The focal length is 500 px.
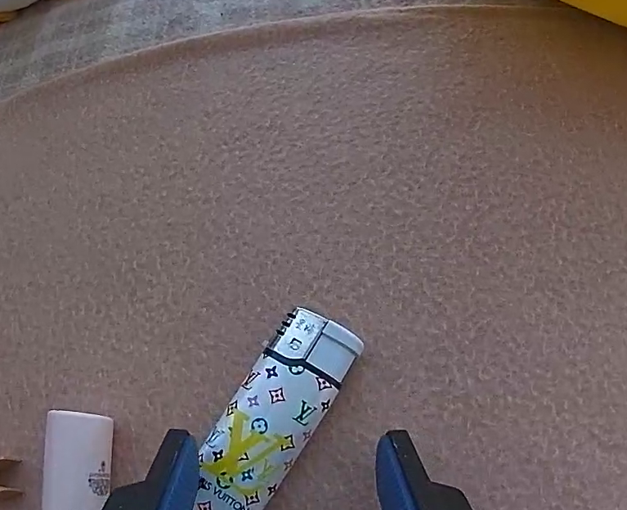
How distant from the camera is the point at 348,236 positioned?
6.10 inches

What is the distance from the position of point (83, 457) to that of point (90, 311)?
52mm

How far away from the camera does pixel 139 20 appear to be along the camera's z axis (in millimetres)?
223

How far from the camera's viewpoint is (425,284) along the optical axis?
0.478 feet

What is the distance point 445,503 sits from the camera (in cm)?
8.5

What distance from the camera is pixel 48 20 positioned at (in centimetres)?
24.1

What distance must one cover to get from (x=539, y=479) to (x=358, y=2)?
19.8 cm

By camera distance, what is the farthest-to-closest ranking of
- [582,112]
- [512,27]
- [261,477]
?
1. [512,27]
2. [582,112]
3. [261,477]

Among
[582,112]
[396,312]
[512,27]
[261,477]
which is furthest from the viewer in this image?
[512,27]

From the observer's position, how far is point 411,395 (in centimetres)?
13.3

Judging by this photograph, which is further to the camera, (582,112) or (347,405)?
(582,112)

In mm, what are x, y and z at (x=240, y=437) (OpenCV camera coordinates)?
(-19, 47, 123)

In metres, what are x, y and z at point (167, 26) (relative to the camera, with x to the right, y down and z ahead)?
(-0.067, -0.110, 0.216)

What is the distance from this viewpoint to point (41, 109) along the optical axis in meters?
0.203

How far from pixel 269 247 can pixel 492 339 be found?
0.073 metres

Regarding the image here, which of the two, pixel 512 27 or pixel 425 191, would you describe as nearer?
pixel 425 191

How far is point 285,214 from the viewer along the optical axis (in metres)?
0.161

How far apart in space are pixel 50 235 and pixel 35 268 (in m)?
0.014

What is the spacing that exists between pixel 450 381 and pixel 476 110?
0.097m

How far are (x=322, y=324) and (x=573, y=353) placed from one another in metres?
0.074

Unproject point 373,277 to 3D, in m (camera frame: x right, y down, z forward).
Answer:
(0.018, 0.007, 0.148)

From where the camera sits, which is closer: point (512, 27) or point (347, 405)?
point (347, 405)

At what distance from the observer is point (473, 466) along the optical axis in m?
0.122
